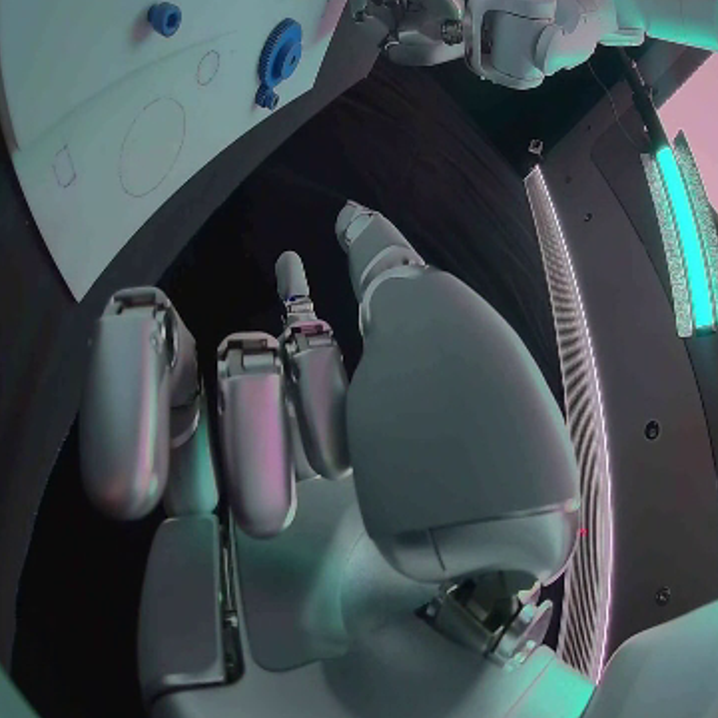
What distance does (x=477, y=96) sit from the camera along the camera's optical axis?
1.704 metres

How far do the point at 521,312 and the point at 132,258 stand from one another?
1.481 metres

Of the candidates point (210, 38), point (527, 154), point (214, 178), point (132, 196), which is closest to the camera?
point (210, 38)

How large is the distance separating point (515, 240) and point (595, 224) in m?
0.580

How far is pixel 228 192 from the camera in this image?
317mm

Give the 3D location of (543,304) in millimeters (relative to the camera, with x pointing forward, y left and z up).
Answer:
(1398, -1131, 239)

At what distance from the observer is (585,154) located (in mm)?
1380

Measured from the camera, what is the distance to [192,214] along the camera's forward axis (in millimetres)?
258

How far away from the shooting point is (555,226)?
5.090ft

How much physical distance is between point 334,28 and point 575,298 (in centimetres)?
167.3

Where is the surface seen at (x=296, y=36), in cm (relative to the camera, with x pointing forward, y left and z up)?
(18.1, 6.5, 25.0)

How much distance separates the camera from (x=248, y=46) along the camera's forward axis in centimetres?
15.0

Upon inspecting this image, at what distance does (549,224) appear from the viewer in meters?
1.611

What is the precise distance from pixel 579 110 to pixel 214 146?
285.0 centimetres

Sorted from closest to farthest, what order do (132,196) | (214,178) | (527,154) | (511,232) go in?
1. (132,196)
2. (214,178)
3. (511,232)
4. (527,154)

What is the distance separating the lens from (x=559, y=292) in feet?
4.531

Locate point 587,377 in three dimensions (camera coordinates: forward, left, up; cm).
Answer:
(107.7, -115.7, -11.8)

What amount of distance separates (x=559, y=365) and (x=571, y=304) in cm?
31.8

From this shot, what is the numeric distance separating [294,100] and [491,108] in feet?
7.727

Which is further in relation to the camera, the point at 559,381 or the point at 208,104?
the point at 559,381

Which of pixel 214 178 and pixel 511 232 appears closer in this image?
pixel 214 178

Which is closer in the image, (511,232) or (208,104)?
(208,104)

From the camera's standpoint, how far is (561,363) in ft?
4.073
